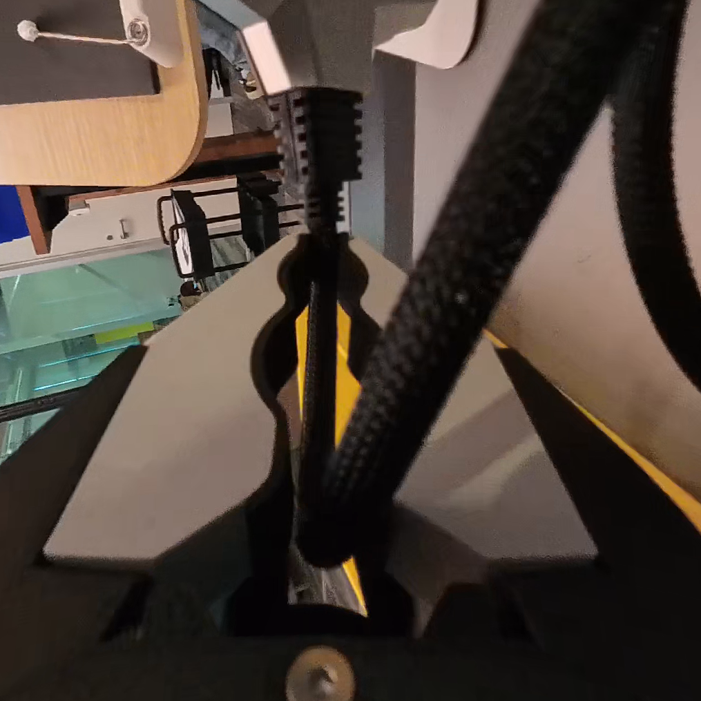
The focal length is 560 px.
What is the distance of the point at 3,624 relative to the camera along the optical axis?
0.059 m

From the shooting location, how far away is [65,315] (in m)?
4.792

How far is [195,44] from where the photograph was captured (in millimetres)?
262

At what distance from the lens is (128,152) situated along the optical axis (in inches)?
11.77

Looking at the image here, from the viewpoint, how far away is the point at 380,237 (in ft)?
1.571

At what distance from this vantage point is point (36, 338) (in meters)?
4.849

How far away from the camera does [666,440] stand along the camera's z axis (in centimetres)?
26.3

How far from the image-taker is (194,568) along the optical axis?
0.067 meters

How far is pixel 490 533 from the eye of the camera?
2.72 inches
